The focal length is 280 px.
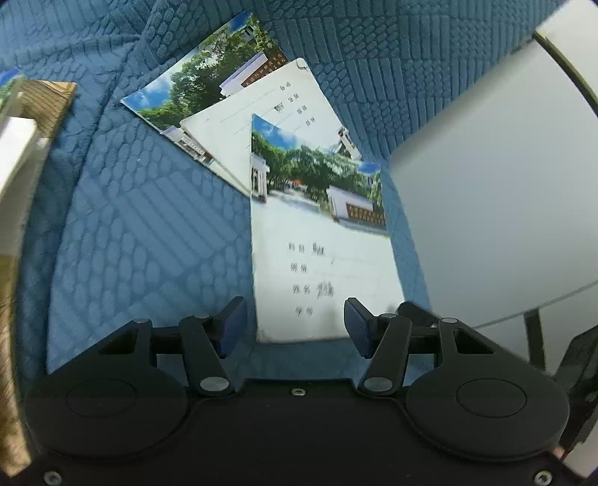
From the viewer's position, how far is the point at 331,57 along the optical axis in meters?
0.273

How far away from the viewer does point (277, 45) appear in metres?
0.257

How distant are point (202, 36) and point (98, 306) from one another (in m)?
0.264

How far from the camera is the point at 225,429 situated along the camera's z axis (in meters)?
0.044

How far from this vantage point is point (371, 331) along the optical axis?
10.4 cm

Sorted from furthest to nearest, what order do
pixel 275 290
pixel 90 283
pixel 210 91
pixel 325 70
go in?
1. pixel 325 70
2. pixel 210 91
3. pixel 275 290
4. pixel 90 283

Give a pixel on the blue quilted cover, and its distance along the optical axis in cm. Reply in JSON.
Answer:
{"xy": [131, 232], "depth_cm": 15.6}

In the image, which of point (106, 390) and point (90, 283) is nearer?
point (106, 390)

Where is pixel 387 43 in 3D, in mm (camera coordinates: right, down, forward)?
(103, -220, 246)

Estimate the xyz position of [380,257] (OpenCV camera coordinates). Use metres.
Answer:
(0.088, 0.021, 0.282)

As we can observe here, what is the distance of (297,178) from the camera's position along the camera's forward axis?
256mm

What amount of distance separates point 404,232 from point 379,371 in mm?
301

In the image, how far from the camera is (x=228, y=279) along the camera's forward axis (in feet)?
0.606

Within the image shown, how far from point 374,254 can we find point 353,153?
137 millimetres

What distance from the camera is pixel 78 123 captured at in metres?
0.146

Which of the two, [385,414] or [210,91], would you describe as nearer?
[385,414]

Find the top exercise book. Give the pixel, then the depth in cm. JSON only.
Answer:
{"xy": [318, 239], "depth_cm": 24.0}

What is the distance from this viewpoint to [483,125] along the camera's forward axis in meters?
0.340

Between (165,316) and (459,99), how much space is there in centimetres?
50.1
